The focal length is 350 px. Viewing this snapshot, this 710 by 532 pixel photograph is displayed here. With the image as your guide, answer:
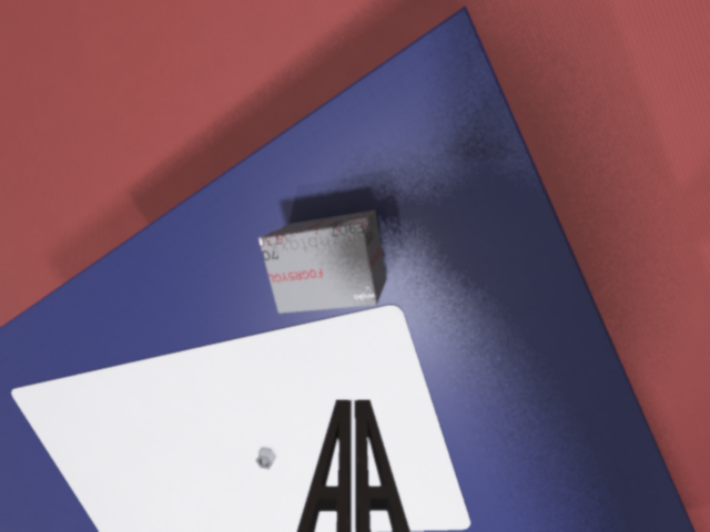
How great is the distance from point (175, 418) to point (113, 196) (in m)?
1.121

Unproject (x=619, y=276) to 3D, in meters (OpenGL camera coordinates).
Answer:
(0.695, -0.028, -0.913)

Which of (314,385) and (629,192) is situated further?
(629,192)

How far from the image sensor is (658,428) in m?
1.013

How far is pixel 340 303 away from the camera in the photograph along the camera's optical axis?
8.45 inches

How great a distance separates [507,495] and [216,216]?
1.076ft

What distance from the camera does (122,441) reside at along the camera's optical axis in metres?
0.373

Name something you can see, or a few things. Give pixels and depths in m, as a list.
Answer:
- nut (265, 459): 0.333 m
- box (325, 263): 0.209 m

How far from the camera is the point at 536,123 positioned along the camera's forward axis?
2.787 ft

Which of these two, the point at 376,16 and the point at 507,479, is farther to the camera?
the point at 376,16

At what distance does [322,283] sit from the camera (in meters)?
0.213

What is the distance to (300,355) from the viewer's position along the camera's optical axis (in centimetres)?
28.9

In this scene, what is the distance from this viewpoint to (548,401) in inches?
10.06

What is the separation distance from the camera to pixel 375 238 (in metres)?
0.229

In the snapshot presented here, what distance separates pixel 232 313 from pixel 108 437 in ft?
0.769

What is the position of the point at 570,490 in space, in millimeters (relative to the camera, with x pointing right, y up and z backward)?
(170, -177, -274)

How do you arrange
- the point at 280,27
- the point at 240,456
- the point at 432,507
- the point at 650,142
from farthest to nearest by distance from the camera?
the point at 280,27, the point at 650,142, the point at 240,456, the point at 432,507

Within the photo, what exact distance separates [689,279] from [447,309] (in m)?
1.002
